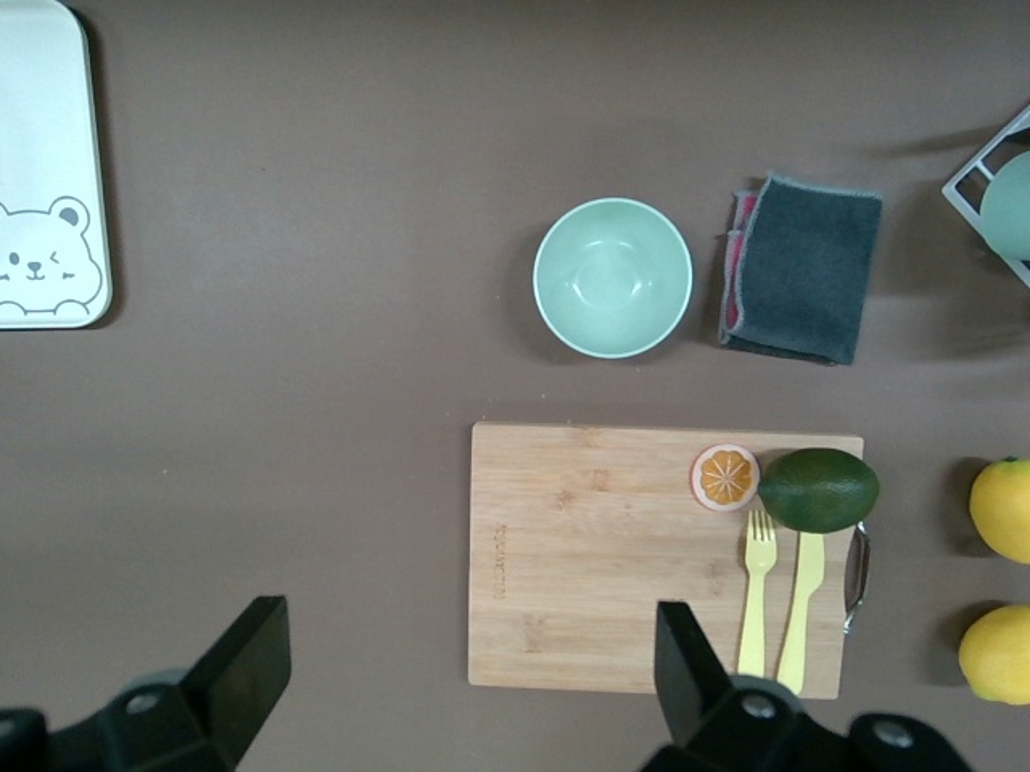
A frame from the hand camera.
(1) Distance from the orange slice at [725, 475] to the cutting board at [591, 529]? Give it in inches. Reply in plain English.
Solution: The segment joining the cutting board at [591, 529] and the orange slice at [725, 475] has a length of 4.8 in.
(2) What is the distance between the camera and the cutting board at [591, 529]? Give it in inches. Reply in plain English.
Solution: The cutting board at [591, 529] has a depth from the camera of 21.0 in.
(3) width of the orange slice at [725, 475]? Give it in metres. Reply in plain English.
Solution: Side to side, the width of the orange slice at [725, 475] is about 0.055 m.
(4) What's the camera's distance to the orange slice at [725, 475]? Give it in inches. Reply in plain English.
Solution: Along the camera's viewing axis, the orange slice at [725, 475] is 20.5 in out.
